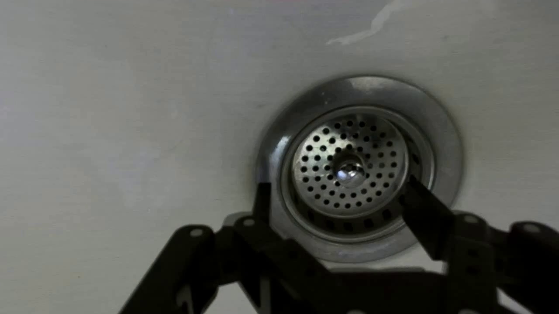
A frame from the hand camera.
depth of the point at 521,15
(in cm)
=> Close to 14.2 cm.
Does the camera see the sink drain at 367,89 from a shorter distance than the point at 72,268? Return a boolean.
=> true
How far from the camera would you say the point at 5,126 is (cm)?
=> Roughly 16.0 cm.
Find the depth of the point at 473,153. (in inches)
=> 6.7 in from the camera.
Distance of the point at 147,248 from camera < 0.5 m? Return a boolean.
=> true
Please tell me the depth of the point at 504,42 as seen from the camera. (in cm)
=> Approximately 14.7 cm.
